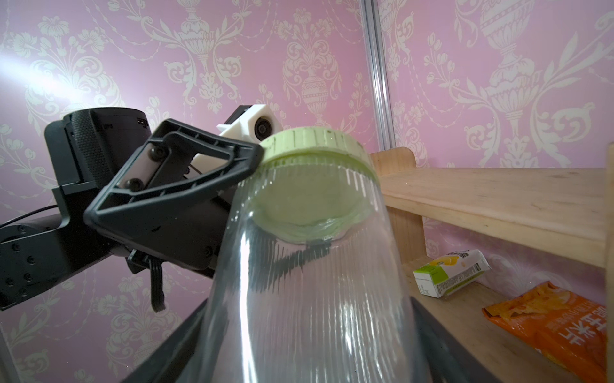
How far does the camera sit from pixel (90, 364)?
1. 509mm
2. 295mm
3. 99mm
4. 171mm
1

At what distance from the camera does pixel (270, 71) appear?
1. 389mm
2. 260mm
3. 584mm
3

Please estimate how far pixel (484, 38) lies from pixel (461, 114).
1. 127mm
2. 415mm
3. 280mm
4. 189mm
1

How much distance lies between pixel (546, 66) and pixel (190, 25), point to point?
1. 1520mm
2. 7023mm
3. 3267mm
4. 707mm
4

Please determine whether pixel (546, 66) is closer to the camera than pixel (190, 25).
1. No
2. Yes
2

